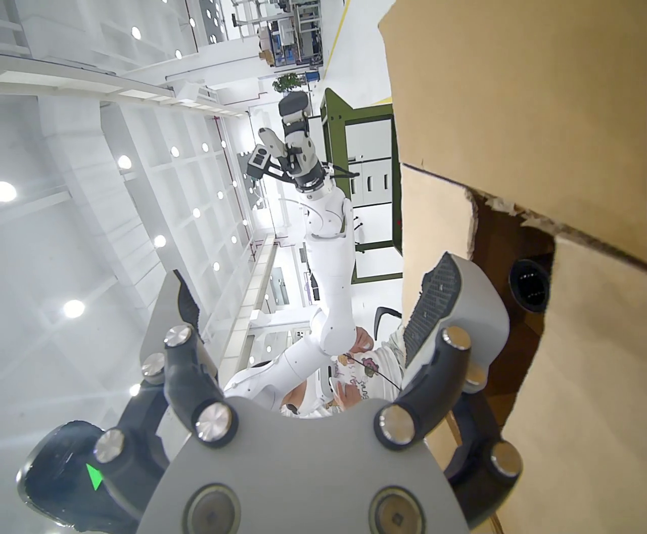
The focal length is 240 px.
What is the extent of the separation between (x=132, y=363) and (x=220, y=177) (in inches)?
197.84

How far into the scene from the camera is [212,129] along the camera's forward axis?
267.37 inches

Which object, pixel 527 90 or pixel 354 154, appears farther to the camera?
pixel 354 154

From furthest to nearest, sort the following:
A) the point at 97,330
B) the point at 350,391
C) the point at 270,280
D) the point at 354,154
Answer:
the point at 270,280
the point at 97,330
the point at 354,154
the point at 350,391

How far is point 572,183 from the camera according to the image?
0.07 meters

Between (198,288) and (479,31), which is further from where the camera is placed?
(198,288)

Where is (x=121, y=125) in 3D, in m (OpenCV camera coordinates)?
(-3.661, -2.452, 4.276)

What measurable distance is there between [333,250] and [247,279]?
22.210 ft

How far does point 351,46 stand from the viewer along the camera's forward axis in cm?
258.8

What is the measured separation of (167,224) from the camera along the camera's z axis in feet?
16.24

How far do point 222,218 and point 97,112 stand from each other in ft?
11.15

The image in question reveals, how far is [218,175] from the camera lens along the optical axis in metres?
6.82

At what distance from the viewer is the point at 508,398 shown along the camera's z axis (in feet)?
0.75

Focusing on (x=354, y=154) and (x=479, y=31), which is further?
(x=354, y=154)

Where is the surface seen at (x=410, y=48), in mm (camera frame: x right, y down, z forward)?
(62, -137, 149)

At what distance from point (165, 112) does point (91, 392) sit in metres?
5.61

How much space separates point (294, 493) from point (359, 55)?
3.18 metres

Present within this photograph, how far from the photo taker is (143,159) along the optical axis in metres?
4.62

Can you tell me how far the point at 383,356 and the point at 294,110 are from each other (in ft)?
3.04

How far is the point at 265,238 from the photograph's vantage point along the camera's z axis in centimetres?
742.1

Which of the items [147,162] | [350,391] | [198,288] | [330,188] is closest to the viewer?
[330,188]

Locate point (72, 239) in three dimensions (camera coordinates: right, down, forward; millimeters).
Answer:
(-3677, -250, 3412)

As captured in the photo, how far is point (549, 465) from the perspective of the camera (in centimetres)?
10.7
